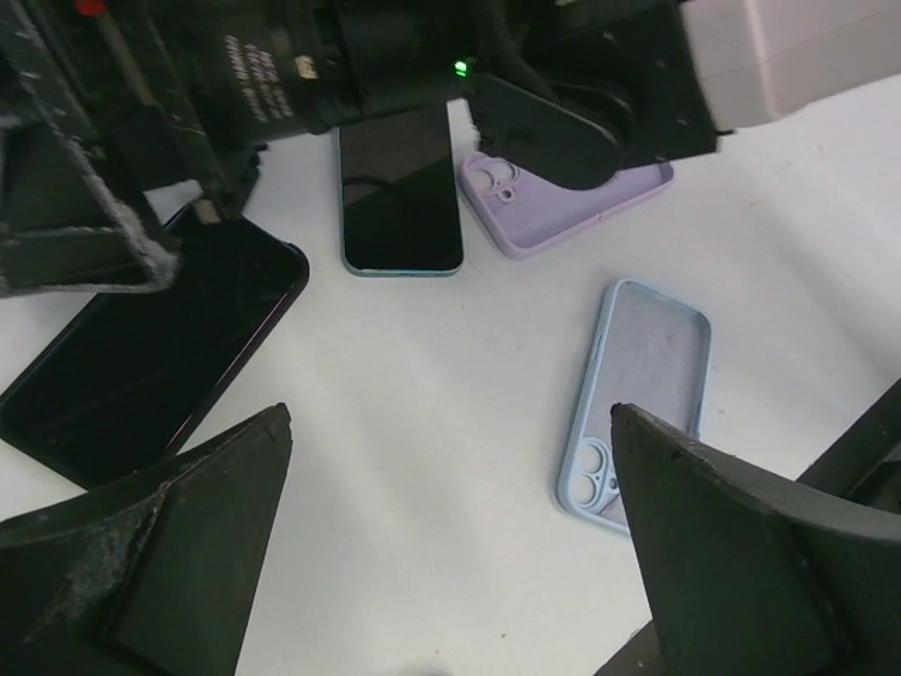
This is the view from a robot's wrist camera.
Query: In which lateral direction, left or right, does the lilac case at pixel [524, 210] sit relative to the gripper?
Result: Right
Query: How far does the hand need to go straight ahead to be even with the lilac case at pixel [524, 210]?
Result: 201 mm
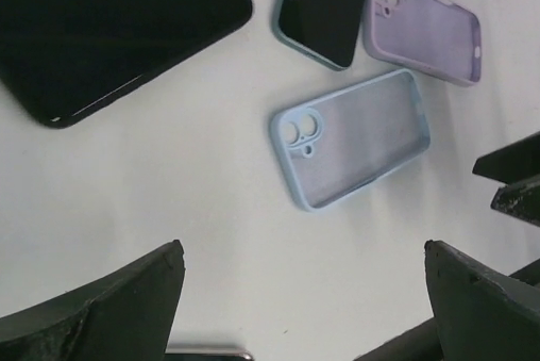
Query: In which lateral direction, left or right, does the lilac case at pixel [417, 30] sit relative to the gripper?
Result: Right
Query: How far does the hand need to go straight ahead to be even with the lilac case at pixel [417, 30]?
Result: 266 mm
